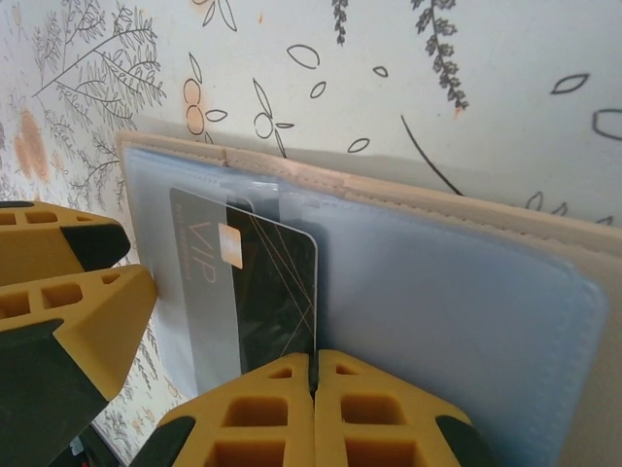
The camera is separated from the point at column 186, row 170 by 0.116 m.
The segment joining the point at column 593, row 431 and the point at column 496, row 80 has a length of 0.060 m.
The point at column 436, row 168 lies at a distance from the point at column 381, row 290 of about 0.027 m.
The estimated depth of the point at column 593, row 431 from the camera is 0.063 m.
